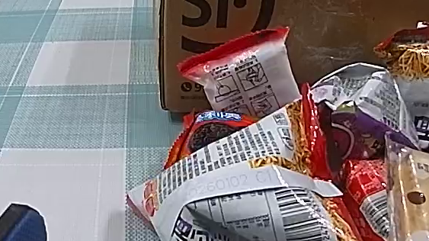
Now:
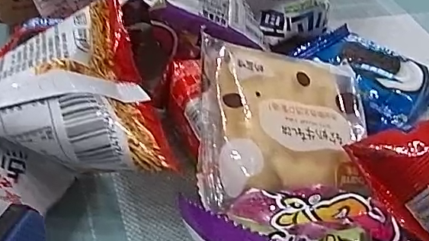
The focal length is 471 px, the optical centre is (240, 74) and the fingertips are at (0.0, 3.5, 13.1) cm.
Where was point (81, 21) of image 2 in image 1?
[281, 121]
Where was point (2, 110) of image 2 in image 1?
[222, 198]
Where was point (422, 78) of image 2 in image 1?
out of view
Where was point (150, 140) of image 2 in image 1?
[349, 230]
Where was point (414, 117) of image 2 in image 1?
out of view
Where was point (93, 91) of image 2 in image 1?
[302, 186]
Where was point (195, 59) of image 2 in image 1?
[369, 160]
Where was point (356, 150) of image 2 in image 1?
out of view
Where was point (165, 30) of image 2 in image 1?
[345, 133]
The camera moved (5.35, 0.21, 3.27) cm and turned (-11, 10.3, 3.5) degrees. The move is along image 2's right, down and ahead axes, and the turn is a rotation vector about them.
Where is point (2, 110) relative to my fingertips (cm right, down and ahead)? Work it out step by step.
Same point in image 1: (222, 198)
Lens distortion: too large to triangulate
Estimated depth: about 17.3 cm
Right of the camera: about -9.6 cm
Down from the camera: about 1.4 cm
Offset = (right, down, depth) - fingertips = (-9.6, 1.4, 17.3) - (0.0, 3.5, 13.1) = (-9.6, -2.1, 4.2) cm
Between the fingers? no
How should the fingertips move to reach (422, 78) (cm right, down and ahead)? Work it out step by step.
Same point in image 1: out of view, so can't triangulate
Estimated depth: about 28.8 cm
Right of the camera: about 11.8 cm
Down from the camera: about 0.2 cm
Offset = (right, down, depth) - fingertips = (11.8, 0.2, 28.8) - (0.0, 3.5, 13.1) = (11.8, -3.3, 15.7) cm
Between the fingers? no
